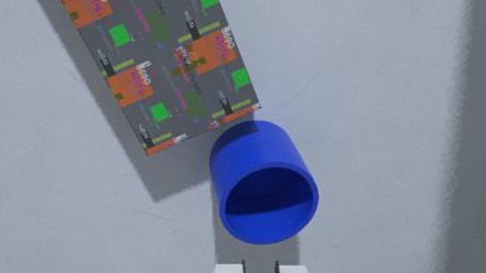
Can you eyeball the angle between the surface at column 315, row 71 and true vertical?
90 deg.

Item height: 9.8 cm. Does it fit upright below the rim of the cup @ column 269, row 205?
Nope.

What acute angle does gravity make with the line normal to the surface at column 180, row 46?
0 deg.

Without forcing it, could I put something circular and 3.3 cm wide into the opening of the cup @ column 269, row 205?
Yep.

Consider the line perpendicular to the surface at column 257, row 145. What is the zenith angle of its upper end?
89 deg.

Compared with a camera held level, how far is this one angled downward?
59 deg.

